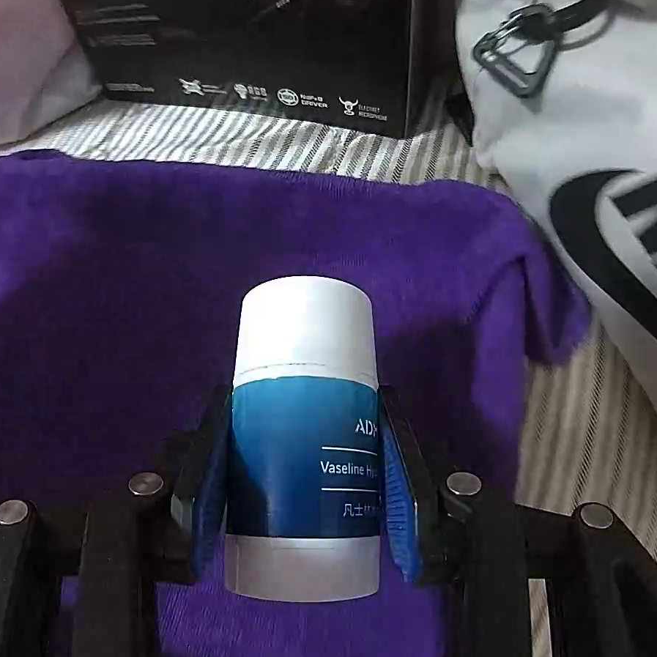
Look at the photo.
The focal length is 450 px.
In terms of width, is the white cap at (x=305, y=326) smaller than 0.6in? (Y/N)
N
For the purple towel at (x=94, y=329) to end up at the white cap at (x=305, y=326), does it shift right or left?
right
The purple towel at (x=94, y=329) is fixed. To meet it, should the white cap at (x=305, y=326) go farther from the camera or closer to the camera? Reply with one of those two words.
farther
